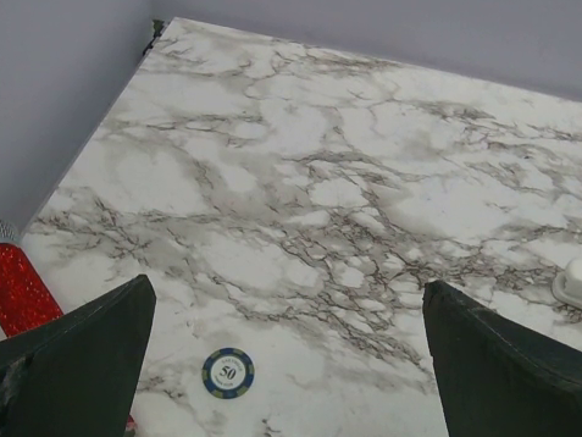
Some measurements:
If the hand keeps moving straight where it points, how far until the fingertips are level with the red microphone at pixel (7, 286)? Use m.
0.115 meters
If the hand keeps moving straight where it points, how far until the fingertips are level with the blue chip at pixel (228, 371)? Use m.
0.073 meters
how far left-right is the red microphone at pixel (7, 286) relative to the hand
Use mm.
217 millimeters to the left
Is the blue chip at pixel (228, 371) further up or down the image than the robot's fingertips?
down
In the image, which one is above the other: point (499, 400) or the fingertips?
the fingertips
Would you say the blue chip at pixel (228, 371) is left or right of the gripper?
left
